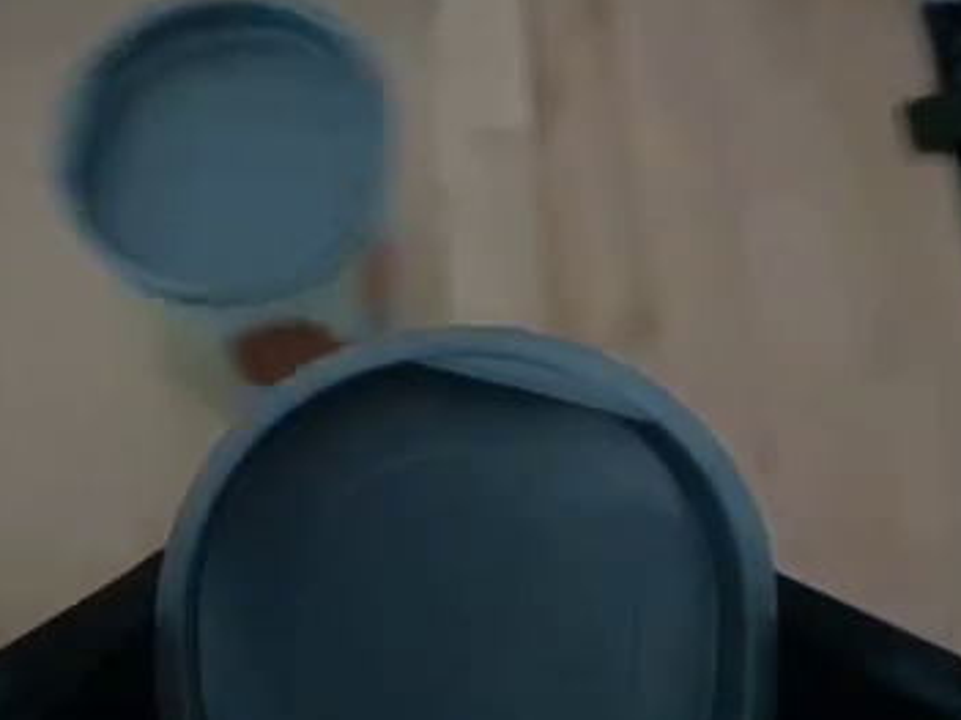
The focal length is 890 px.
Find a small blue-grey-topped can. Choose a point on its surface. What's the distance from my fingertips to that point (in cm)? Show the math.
Where the fingertips would meet: pixel (471, 604), depth: about 11.0 cm
Small blue-grey-topped can: pixel (223, 168), depth: about 17.1 cm
Forward = object depth - fingertip depth = 17.1 - 11.0 = 6.1 cm
Right of the fingertips: about -4.2 cm
Down from the fingertips: about -7.3 cm
Total distance = sqrt(forward^2 + right^2 + down^2) = sqrt(6.1^2 + (-4.2)^2 + (-7.3)^2) = 10.4 cm
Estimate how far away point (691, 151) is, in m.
0.417
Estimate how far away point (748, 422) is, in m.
0.388
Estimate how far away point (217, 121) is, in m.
0.174
